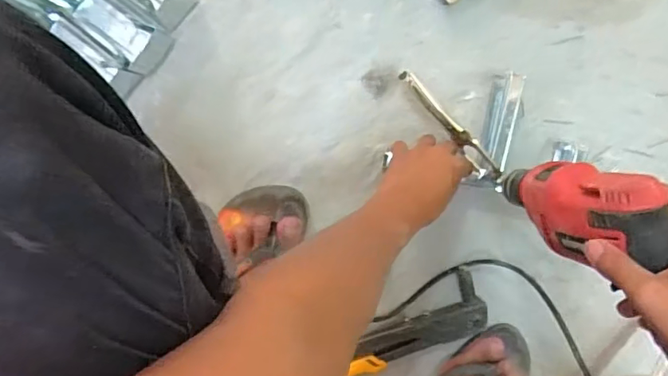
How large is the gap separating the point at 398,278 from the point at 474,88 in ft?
0.837

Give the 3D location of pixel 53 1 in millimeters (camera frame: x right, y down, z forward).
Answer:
(-282, -191, 587)

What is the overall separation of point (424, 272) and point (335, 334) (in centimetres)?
38.3

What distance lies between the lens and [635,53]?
0.655 meters

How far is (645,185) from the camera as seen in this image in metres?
0.350

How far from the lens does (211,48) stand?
0.629 m

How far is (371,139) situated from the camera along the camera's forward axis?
0.641 meters

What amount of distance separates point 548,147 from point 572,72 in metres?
0.105

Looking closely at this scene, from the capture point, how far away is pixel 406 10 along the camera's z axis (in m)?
0.634

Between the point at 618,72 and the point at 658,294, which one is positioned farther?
the point at 618,72

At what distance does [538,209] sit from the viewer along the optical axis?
1.490ft

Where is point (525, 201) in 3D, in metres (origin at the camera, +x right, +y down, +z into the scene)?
(0.179, 0.012, 0.476)

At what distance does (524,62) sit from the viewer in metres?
0.659

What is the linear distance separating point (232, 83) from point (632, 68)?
0.508 m

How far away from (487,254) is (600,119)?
0.772 ft

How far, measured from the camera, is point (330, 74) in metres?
0.641

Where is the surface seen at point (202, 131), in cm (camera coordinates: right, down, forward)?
(-14.4, -6.4, 62.7)

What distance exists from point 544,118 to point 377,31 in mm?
243

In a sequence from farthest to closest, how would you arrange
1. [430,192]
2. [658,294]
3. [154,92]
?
[154,92]
[430,192]
[658,294]

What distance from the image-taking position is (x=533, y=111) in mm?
663

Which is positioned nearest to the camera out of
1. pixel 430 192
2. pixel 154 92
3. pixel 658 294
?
pixel 658 294

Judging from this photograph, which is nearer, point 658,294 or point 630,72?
point 658,294
